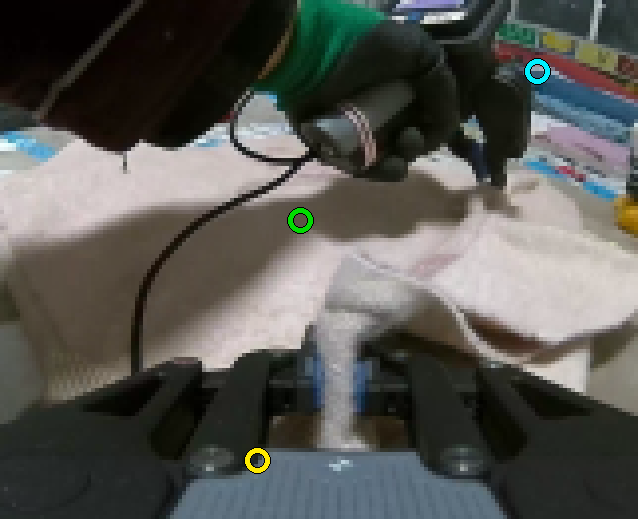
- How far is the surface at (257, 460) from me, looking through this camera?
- approximately 6.0 centimeters
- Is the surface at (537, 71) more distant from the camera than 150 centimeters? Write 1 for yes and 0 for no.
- 0
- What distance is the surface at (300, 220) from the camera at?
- approximately 27.2 centimeters
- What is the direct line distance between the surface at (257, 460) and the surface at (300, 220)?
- approximately 21.9 centimeters
